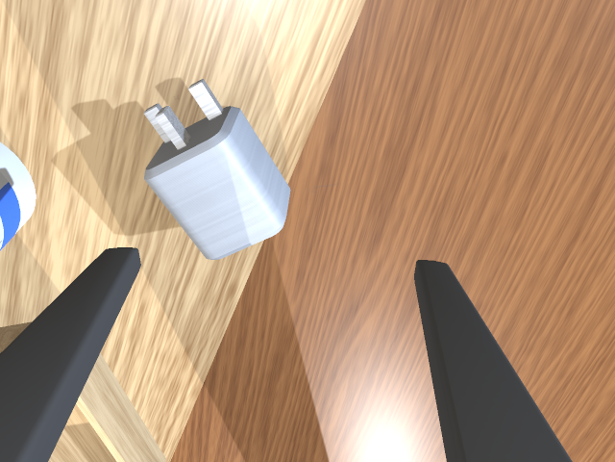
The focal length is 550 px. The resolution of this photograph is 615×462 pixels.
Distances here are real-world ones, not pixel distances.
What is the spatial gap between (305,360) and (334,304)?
45 millimetres

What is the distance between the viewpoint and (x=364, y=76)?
0.749 ft

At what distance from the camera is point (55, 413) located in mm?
93

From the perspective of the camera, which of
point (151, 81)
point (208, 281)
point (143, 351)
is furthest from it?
point (143, 351)

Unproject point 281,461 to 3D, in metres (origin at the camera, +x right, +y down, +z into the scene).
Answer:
(-0.017, 0.153, 0.370)

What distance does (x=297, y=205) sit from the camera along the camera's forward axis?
0.263 meters

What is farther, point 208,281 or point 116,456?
point 116,456

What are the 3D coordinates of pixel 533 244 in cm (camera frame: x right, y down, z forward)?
(11.2, 0.7, 26.8)

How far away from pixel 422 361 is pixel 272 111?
0.168 m

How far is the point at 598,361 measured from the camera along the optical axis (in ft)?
1.011

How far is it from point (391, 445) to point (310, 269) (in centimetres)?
14.8

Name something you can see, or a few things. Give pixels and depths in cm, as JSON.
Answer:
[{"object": "plug", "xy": [216, 177], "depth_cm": 21.1}]

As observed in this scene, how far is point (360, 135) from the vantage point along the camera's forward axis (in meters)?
0.242

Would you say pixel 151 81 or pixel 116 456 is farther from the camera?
pixel 116 456

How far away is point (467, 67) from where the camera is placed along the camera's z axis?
224 millimetres

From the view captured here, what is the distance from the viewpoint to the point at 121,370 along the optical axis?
0.326 metres

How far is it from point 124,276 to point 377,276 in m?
0.178

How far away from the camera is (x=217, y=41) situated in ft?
0.730
